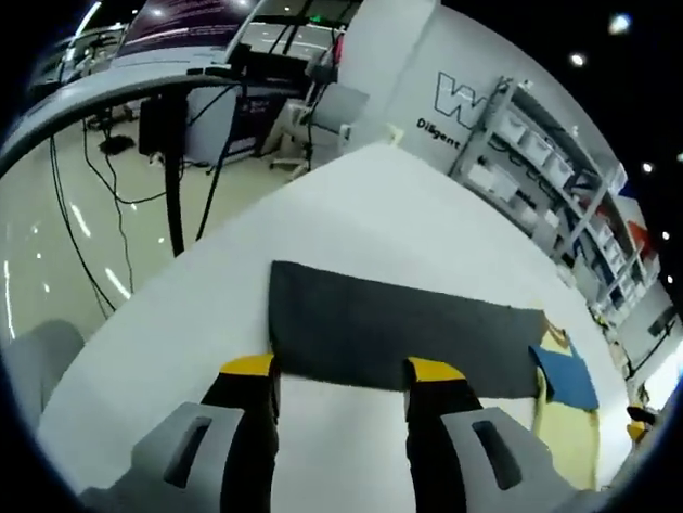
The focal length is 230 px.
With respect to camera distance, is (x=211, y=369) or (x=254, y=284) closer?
(x=211, y=369)

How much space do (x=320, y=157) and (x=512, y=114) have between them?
1.896 metres

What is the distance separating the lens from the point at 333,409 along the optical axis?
0.376 feet

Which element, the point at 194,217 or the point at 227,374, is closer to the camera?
the point at 227,374

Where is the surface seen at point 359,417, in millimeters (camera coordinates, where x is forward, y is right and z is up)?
(115, 11, -98)

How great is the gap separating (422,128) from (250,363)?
8.827 ft

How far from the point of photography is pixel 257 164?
6.755 feet

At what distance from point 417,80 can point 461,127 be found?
70.3 centimetres

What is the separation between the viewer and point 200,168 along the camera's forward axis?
168.1 cm

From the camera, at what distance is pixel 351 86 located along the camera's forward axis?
188.1cm

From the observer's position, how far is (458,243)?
1.181 ft

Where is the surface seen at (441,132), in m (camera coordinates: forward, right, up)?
(2.105, 1.102, 1.368)

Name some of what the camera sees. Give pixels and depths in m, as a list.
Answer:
- white counter [351,205]: 0.307 m
- dark template [395,335]: 0.172 m

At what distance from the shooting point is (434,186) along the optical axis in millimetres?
603

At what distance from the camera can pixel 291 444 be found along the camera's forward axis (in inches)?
3.56

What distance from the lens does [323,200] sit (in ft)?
0.947

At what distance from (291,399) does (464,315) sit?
0.200 metres
